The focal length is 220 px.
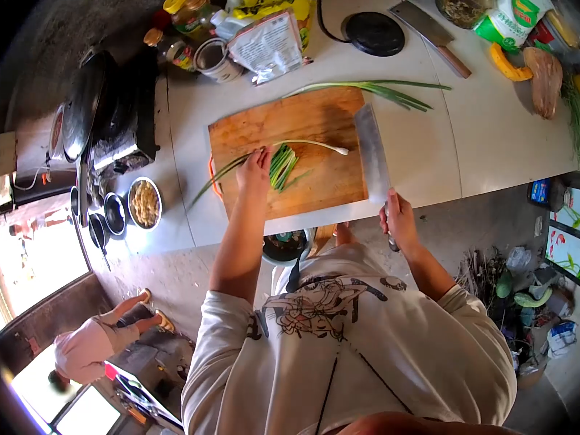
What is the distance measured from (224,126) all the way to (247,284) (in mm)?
389

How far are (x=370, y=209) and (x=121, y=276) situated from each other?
8.074ft

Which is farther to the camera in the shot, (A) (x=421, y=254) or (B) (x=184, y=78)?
(B) (x=184, y=78)

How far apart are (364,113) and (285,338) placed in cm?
43.8

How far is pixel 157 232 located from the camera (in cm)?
153.7

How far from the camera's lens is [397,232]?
37.1cm

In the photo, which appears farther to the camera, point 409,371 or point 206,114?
point 206,114

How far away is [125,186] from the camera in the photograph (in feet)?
2.14

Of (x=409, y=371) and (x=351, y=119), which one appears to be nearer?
(x=409, y=371)

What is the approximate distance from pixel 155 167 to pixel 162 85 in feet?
0.91

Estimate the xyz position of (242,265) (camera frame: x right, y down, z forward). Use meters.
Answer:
(-0.079, 0.079, 0.355)

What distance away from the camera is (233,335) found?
25.0 cm

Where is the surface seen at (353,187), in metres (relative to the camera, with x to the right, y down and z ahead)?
(0.149, -0.070, 0.504)

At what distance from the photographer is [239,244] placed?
0.36 metres

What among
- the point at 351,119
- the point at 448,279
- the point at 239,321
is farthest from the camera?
the point at 351,119

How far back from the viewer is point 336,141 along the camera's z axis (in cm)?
48.5

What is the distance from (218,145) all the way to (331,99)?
0.30 m

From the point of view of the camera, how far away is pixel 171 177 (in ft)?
1.93

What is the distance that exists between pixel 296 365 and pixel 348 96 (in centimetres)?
51.9

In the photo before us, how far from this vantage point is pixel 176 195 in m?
0.60

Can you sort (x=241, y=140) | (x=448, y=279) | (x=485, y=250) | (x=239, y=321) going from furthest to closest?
(x=485, y=250) → (x=241, y=140) → (x=448, y=279) → (x=239, y=321)

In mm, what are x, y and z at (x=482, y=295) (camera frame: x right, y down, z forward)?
(1356, 573, 1058)

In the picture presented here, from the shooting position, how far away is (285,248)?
792mm
